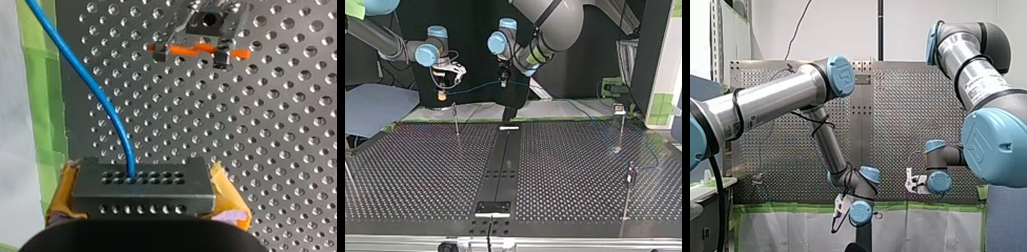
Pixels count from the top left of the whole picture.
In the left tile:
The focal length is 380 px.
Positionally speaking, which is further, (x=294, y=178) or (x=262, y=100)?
(x=294, y=178)

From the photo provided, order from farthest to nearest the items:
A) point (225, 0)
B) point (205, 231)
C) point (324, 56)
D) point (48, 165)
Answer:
point (48, 165) → point (324, 56) → point (225, 0) → point (205, 231)

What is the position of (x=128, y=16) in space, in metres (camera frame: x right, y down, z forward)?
(-0.034, -0.094, 0.326)

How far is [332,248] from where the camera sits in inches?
16.13

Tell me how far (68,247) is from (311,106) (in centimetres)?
29.6

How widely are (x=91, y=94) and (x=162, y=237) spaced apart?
1.036 feet

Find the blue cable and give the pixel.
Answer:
(73,63)

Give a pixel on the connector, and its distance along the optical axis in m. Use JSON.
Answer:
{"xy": [143, 183], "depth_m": 0.113}

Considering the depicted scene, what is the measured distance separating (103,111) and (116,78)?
0.044 m

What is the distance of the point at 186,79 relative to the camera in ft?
1.133

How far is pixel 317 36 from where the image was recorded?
0.299 meters

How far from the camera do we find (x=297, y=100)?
332 mm

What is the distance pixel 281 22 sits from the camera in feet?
0.983

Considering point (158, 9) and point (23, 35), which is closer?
point (158, 9)

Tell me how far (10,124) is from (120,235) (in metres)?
0.403

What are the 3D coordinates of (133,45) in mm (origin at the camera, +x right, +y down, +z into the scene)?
(-31, -72, 340)

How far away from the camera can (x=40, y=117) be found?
1.367 ft

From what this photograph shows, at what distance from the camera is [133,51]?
0.344m

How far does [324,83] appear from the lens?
31.7 cm
